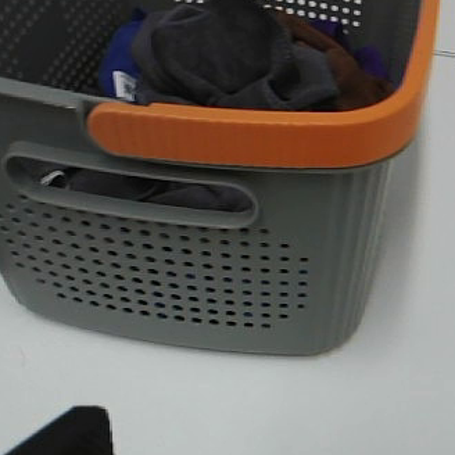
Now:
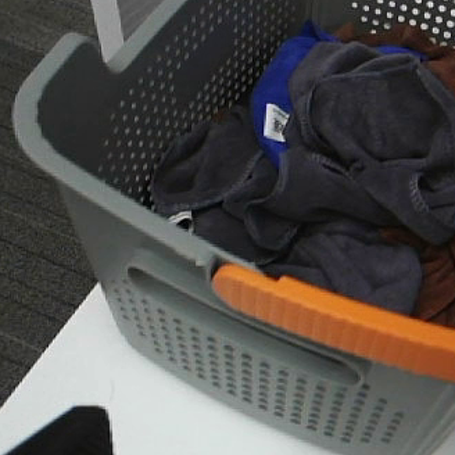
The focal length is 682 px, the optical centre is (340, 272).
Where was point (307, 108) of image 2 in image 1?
[150, 52]
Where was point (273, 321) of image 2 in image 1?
[157, 154]
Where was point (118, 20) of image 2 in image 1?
out of view
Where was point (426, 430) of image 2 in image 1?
[332, 273]
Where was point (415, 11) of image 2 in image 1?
out of view
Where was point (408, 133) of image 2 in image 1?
[249, 52]
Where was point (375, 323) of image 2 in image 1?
[248, 118]
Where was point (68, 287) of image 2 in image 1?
out of view
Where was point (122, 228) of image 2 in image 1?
out of view
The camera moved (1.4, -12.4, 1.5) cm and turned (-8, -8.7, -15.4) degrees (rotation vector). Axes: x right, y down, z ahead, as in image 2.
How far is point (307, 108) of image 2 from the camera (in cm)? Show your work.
Same point in image 1: (150, 52)
Lens distortion: small
Without the rotation = (150, 52) rotated by (8, 8.7, 15.4) degrees = (329, -82)
Disparity in y = -82 - 108 = -190 px
Pixels from centre = -82 - 272 = -354 px
Depth = (focal length * move down - pixels from centre * move ahead) / disparity = (682 * (-12.4) - (-354) * 1.5) / (-190) = (-8456.8 - (-531)) / (-190) = -7925.8 / (-190) = 41.7 cm
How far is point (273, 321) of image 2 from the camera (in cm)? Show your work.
Same point in image 1: (157, 154)
Lens distortion: small
Without the rotation = (157, 154) rotated by (8, 8.7, 15.4) degrees = (309, 26)
Disparity in y = 26 - 321 = -295 px
Pixels from centre = 26 - 272 = -246 px
Depth = (focal length * move down - pixels from centre * move ahead) / disparity = (682 * (-12.4) - (-246) * 1.5) / (-295) = (-8456.8 - (-369)) / (-295) = -8087.8 / (-295) = 27.4 cm
